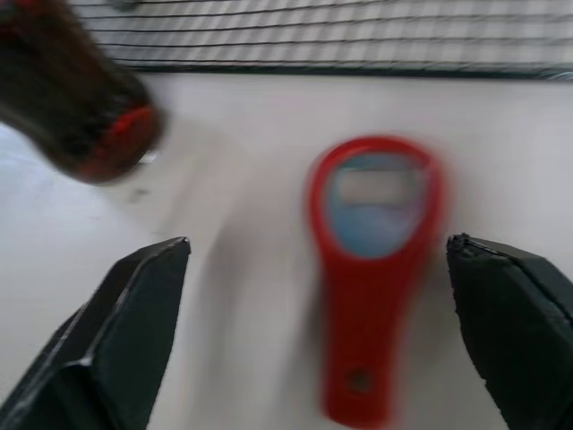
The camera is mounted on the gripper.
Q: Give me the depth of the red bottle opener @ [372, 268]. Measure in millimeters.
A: Around 102 mm
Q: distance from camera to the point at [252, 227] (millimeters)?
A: Around 125 mm
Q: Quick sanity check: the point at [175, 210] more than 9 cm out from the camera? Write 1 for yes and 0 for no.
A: 1
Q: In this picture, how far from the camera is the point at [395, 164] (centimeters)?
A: Around 11.3 cm
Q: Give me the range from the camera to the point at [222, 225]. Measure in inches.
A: Around 5.1 in
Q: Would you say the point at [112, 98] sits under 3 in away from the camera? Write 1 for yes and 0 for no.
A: 0
